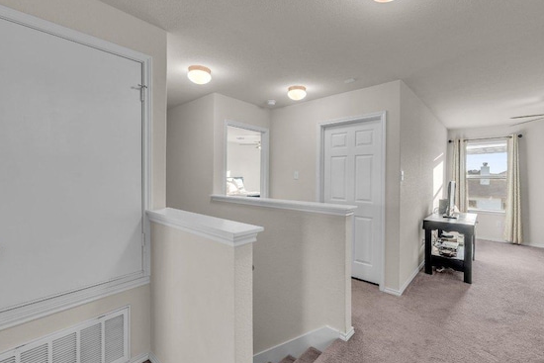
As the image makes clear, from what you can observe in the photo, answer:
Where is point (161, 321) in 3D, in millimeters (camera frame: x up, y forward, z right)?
(-935, 1707, -733)

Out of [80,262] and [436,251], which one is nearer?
[80,262]

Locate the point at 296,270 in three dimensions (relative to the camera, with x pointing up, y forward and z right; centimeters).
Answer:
(-82, 232, 23)

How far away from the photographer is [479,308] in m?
2.49

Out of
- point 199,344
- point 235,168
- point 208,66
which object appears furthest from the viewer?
point 235,168

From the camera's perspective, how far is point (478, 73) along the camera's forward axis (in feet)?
8.47

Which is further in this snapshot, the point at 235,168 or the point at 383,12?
the point at 235,168

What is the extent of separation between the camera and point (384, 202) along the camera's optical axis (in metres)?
2.93

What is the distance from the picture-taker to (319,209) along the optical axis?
2.07m

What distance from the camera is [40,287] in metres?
1.41

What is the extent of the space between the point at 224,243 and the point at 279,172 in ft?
9.44

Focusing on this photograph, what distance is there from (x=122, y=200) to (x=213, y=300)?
94 centimetres

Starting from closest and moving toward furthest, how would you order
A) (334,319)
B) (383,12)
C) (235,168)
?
(383,12), (334,319), (235,168)

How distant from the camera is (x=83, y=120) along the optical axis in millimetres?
1524

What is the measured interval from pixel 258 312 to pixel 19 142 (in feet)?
7.96

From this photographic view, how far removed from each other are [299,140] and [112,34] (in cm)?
259

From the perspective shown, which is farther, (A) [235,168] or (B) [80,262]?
(A) [235,168]

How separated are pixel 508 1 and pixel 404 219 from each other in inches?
83.4

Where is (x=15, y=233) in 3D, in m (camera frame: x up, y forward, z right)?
(-0.27, 1.33, -1.33)

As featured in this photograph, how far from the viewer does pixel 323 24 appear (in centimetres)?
179

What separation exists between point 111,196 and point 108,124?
0.46 m

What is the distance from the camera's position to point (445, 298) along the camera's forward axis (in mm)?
2709

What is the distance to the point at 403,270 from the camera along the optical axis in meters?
2.90
